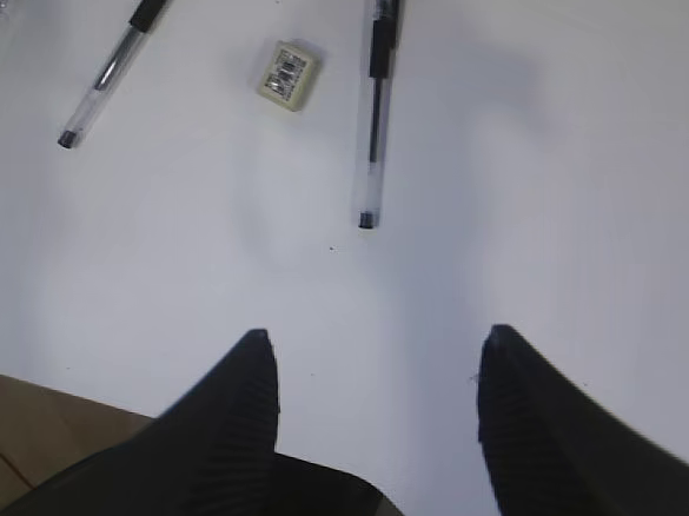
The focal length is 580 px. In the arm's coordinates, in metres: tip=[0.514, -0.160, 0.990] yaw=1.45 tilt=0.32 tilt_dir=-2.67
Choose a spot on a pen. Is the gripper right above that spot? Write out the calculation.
Pen: pixel (85, 114)
Where the gripper would land: (433, 212)
Offset right in the picture ≈ -0.208 m
Offset up in the picture ≈ 0.052 m
Picture right, in the arm's axes = (cos(yaw), sin(yaw)) = (cos(1.45), sin(1.45)) = (0.121, 0.993)
Picture up, in the arm's axes = (-sin(yaw), cos(yaw)) = (-0.993, 0.121)
Move = offset right × picture right + offset up × picture up = -0.208 × (0.121, 0.993) + 0.052 × (-0.993, 0.121) = (-0.077, -0.200) m
Target = tip + move = (0.514, -0.160) + (-0.077, -0.200) = (0.437, -0.360) m
Distance to move = √((-0.077)² + (-0.200)²) = 0.214 m
Lined up (within 0.02 m)? 0.214 ≥ 0.02, so no
